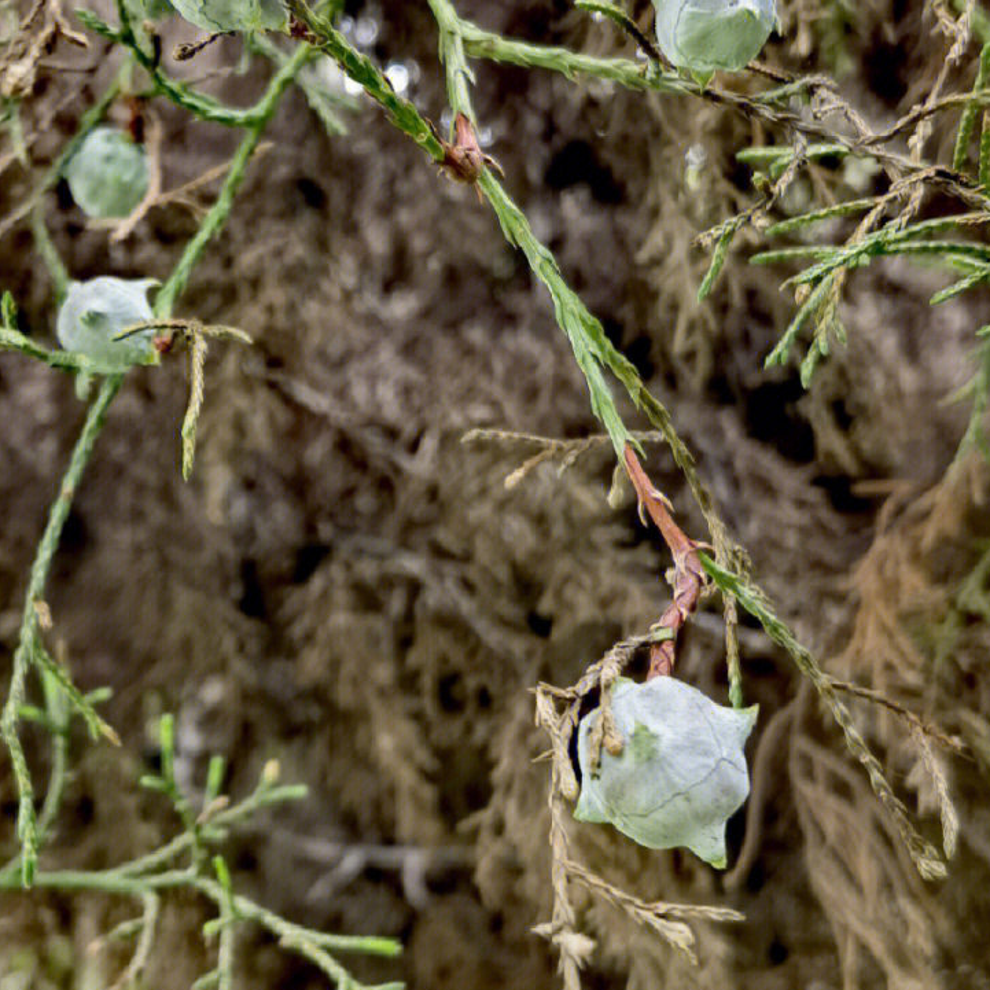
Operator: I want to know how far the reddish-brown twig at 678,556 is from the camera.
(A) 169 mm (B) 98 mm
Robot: A
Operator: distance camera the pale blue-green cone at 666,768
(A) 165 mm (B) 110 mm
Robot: A
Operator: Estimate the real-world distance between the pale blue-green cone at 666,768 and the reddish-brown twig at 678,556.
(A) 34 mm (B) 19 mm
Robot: B
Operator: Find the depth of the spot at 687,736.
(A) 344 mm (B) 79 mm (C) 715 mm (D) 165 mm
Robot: D
